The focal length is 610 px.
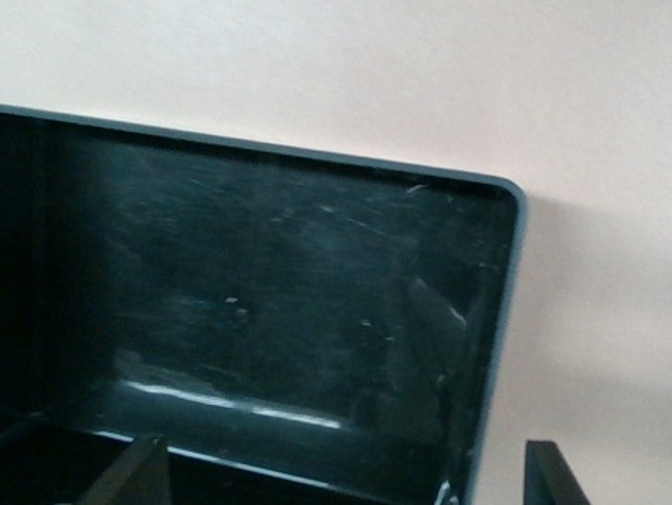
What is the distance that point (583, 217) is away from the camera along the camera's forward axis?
34.0cm

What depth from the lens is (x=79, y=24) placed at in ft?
1.301

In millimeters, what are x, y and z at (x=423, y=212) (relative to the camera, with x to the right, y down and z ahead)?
(53, -24, 361)

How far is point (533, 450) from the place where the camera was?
13.8 cm

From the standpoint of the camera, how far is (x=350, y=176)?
0.368 metres

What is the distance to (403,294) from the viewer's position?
1.225 ft

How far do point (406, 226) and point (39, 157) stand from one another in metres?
0.248

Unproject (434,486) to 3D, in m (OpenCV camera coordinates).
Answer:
(0.064, 0.151, 0.391)

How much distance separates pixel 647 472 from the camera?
35.6 cm

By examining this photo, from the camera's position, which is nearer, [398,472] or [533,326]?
[533,326]

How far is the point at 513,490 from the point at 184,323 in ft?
0.786

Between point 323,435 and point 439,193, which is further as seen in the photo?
point 323,435

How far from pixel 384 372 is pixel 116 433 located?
19.9 cm

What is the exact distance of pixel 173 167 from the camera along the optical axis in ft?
1.300

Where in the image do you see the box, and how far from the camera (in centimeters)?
[199,311], 41.1 centimeters

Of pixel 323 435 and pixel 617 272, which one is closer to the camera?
pixel 617 272

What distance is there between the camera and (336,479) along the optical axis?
1.335 ft

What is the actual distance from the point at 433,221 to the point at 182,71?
18.2 cm
